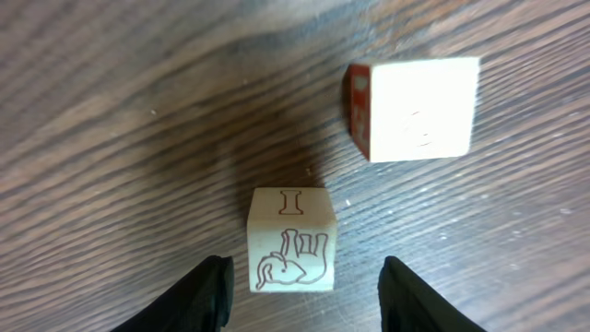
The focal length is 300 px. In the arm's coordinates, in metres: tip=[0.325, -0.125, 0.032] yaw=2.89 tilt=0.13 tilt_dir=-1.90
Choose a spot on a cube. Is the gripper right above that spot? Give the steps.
Cube: at (291, 217)
Where the gripper would land: (293, 256)
Error right in the image ~ 0.000 m
Error up in the image ~ 0.012 m
Image right, in the arm's axes = (cos(yaw), sin(yaw)) = (cos(2.89), sin(2.89)) = (-0.969, 0.249)
Image up, in the arm's axes = (-sin(yaw), cos(yaw)) = (-0.249, -0.969)
Move = error right * image right + error up * image up = 0.000 * (-0.969, 0.249) + 0.012 * (-0.249, -0.969) = (-0.003, -0.012) m
New position = tip + move = (0.325, -0.125) + (-0.003, -0.012) = (0.322, -0.137) m
Distance to move = sqrt((-0.003)**2 + (-0.012)**2) = 0.012 m
Lined up (within 0.02 m)? 0.012 < 0.02, so yes
